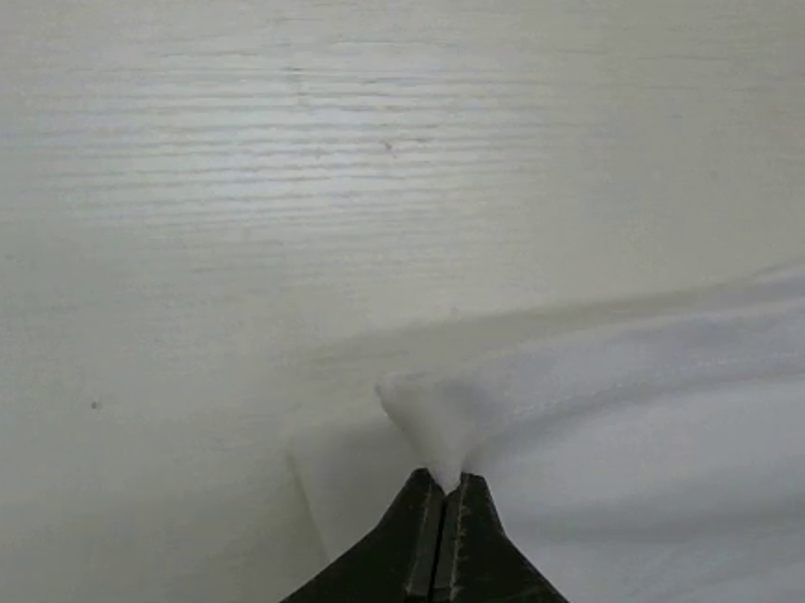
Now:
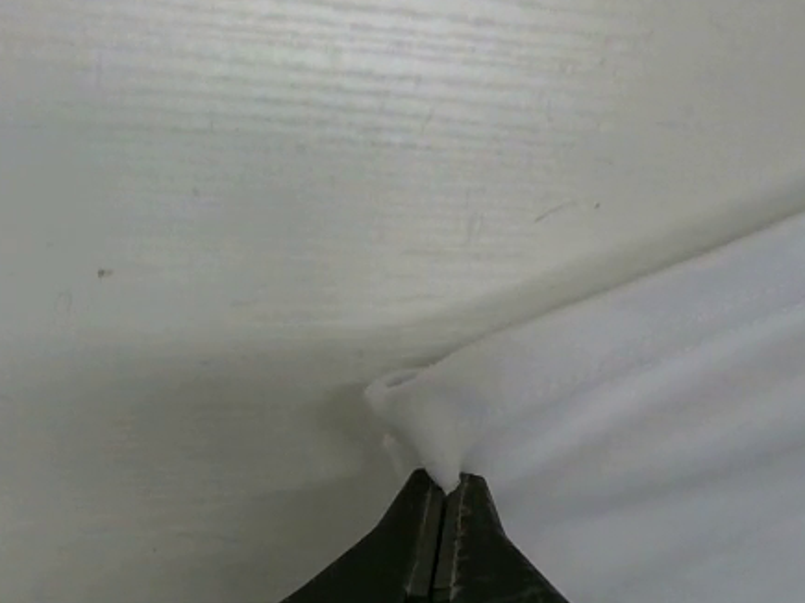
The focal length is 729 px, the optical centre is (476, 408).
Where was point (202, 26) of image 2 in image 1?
[147, 230]
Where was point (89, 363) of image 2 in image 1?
[89, 469]
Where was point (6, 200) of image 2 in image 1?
[23, 364]
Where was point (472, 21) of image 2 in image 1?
[335, 197]
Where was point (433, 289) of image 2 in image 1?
[333, 385]
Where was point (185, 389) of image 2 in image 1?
[160, 480]
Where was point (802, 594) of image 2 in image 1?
[667, 583]
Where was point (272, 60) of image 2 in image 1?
[198, 244]
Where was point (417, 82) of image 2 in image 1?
[301, 243]
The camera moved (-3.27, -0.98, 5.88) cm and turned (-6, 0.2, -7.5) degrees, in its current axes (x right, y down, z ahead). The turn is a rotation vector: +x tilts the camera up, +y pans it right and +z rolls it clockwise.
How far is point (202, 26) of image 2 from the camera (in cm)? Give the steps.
In image 1: (147, 230)
Lens distortion: small
Corrected for the turn = (147, 230) rotated by (6, -0.2, 7.5) degrees = (164, 103)
Parallax in y = 103 − 26 = 77 px
Pixels from centre = 103 − 408 = -305 px
Depth = (focal length × move down − pixels from centre × move ahead) / parallax = (729 × (-0.98) − (-305) × 5.88) / 77 = (-714.42 − (-1793.4)) / 77 = 1078.98 / 77 = 14.0 cm
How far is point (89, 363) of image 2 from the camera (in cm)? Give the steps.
In image 1: (89, 469)
Lens distortion: small
Corrected for the turn = (89, 469) rotated by (6, -0.2, 7.5) degrees = (86, 341)
Parallax in y = 341 − 363 = -22 px
Pixels from centre = 341 − 408 = -67 px
Depth = (focal length × move down − pixels from centre × move ahead) / parallax = (729 × (-0.98) − (-67) × 5.88) / (-22) = (-714.42 − (-393.96)) / (-22) = -320.46 / (-22) = 14.6 cm
